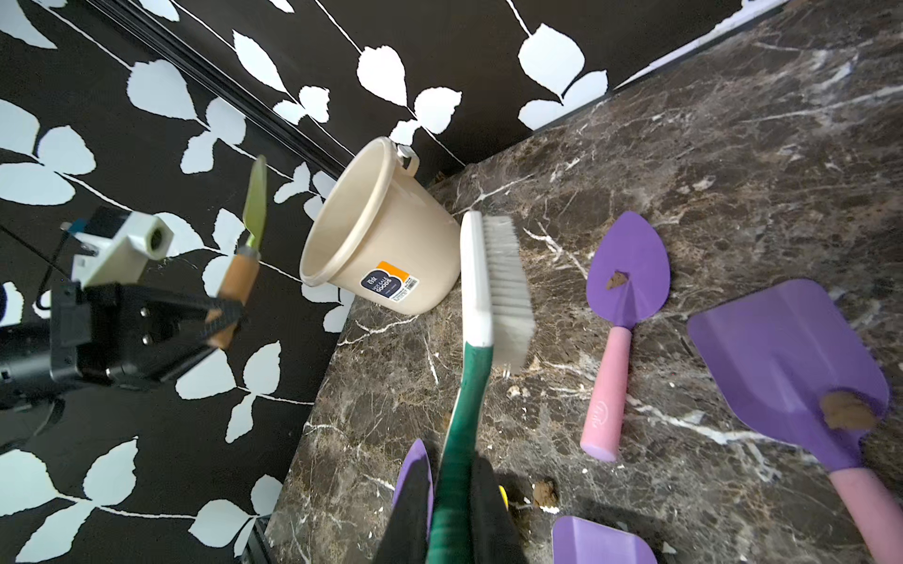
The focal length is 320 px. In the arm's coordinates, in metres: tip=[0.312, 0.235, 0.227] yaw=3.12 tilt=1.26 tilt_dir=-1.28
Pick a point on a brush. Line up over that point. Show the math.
Brush: at (493, 274)
Going straight down, the gripper lands at: (669, 521)
Gap right in the picture ≈ 0.014 m, after correcting for the viewing angle (in raw pixels, the point is left of the landing spot)
Gap up in the picture ≈ 0.072 m
Picture right, in the arm's axes = (cos(yaw), sin(yaw)) = (cos(3.12), sin(3.12)) = (-1.000, 0.022)
Picture up, in the arm's axes = (-sin(yaw), cos(yaw)) = (-0.022, -1.000)
Move = gap right × picture right + gap up × picture up = 0.014 × (-1.000, 0.022) + 0.072 × (-0.022, -1.000) = (-0.016, -0.072) m
Target = tip + move = (0.312, 0.235) + (-0.016, -0.072) = (0.296, 0.163) m
Distance to move = √((-0.016)² + (-0.072)²) = 0.074 m
Lined up to begin with (within 0.02 m)? 0.074 ≥ 0.02, so no
